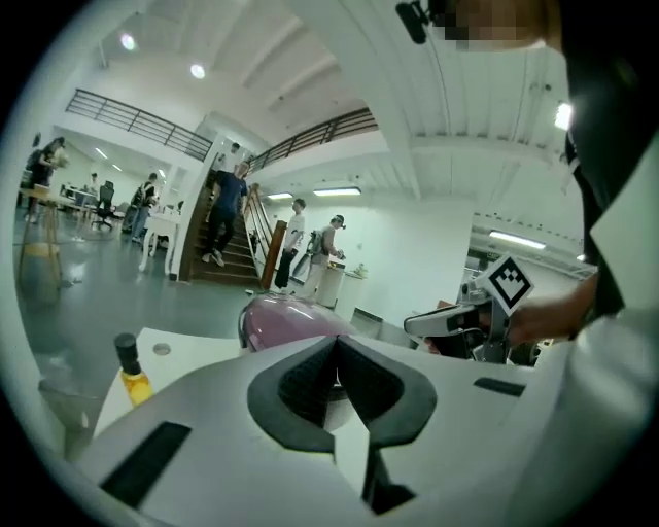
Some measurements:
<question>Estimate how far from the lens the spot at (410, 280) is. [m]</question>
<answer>2.52</answer>
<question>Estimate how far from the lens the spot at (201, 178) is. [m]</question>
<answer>1.55</answer>
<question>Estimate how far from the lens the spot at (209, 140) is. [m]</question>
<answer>3.67</answer>
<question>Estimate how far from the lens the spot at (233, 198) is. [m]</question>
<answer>2.12</answer>
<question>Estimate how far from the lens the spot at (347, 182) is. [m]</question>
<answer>3.23</answer>
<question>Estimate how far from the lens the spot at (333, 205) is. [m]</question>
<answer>3.77</answer>
